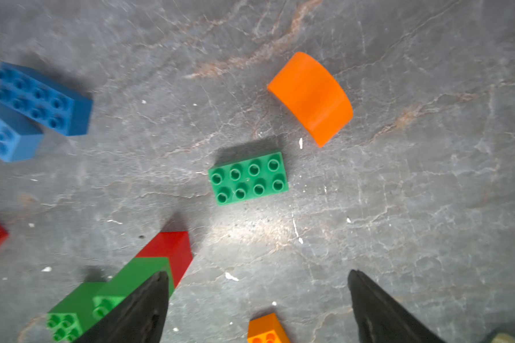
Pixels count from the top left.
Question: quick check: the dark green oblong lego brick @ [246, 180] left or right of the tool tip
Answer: left

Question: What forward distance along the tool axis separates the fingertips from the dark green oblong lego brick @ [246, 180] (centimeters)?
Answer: 8.0 centimetres

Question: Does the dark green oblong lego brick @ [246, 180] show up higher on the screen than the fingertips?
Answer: yes

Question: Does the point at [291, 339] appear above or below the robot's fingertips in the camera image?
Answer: below

